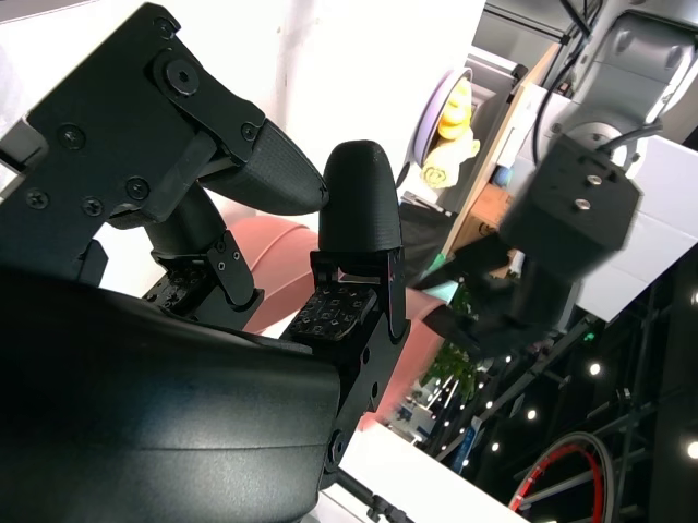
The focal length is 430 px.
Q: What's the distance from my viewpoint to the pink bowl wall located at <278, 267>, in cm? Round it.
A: Its depth is about 35 cm.
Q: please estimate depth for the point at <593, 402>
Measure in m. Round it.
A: Estimated at 4.26 m.
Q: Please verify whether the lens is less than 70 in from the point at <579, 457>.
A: no
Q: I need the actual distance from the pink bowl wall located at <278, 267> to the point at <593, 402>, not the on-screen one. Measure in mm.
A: 4836 mm
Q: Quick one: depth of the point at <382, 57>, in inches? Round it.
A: 20 in from the camera.
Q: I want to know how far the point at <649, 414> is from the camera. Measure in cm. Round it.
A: The camera is 343 cm from the point at <649, 414>.
